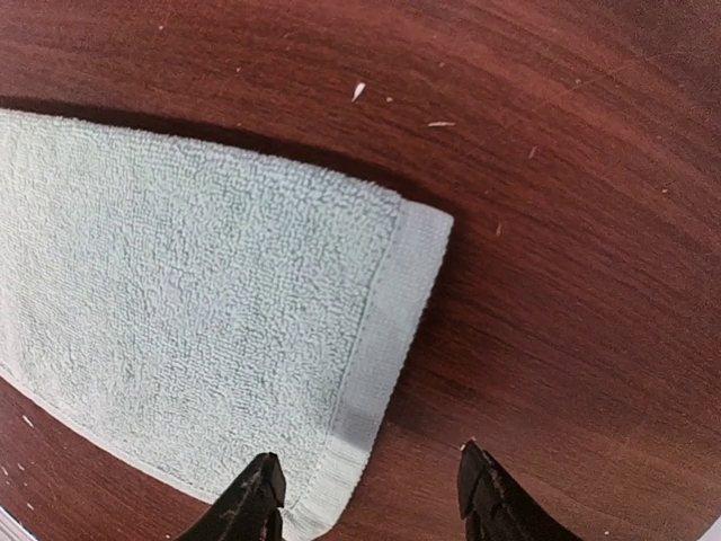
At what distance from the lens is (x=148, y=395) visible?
11.6 centimetres

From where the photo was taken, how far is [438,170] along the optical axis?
9.7cm

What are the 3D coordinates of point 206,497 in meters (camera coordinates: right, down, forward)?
(-0.064, 0.092, 0.125)

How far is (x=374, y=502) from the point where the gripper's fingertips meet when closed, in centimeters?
4.3

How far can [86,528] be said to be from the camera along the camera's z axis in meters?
0.158

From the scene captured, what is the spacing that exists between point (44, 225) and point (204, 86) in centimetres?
8.4

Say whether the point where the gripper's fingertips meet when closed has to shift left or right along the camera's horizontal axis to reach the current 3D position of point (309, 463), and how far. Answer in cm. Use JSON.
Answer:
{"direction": "left", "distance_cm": 2.0}

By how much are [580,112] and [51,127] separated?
0.577 feet

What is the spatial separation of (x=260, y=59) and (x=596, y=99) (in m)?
0.096

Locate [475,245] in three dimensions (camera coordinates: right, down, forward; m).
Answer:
(0.029, -0.006, 0.100)

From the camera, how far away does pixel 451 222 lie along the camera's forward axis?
0.095 metres

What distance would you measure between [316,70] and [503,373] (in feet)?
0.335

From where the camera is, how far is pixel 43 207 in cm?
10.8

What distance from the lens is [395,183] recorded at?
99mm

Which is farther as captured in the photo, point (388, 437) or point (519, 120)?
point (388, 437)

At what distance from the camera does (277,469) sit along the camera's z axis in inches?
3.72

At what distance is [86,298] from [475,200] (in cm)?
13.4

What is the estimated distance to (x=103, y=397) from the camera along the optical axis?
122 millimetres

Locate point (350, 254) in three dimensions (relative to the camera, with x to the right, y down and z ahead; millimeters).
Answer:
(-4, -4, 97)

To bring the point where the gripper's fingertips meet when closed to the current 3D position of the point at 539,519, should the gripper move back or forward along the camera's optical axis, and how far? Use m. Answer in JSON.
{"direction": "back", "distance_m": 0.036}

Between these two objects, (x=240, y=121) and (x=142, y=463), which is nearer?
(x=240, y=121)

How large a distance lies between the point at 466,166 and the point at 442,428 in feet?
0.260

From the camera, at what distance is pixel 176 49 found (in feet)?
0.317

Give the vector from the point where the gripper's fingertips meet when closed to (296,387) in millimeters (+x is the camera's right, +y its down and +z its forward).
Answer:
(-22, -19, 16)

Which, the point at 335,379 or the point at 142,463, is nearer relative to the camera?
the point at 335,379
